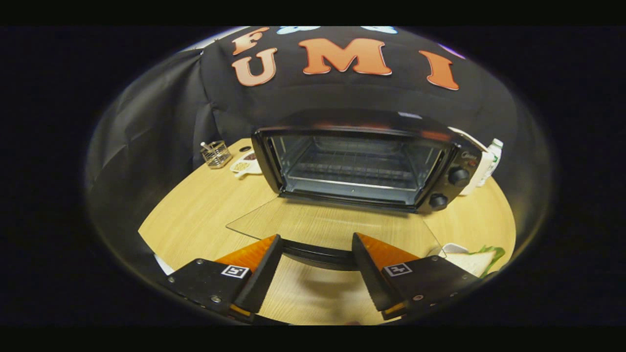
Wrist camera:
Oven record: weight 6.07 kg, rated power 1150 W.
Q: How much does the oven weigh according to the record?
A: 6.07 kg
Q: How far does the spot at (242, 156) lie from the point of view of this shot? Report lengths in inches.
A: Around 27.8 inches
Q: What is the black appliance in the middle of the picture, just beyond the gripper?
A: It is a toaster oven.
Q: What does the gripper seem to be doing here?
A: Opening or closing the oven door
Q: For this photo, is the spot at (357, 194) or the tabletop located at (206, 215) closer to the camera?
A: The spot at (357, 194)
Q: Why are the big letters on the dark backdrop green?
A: They're orange, not green.
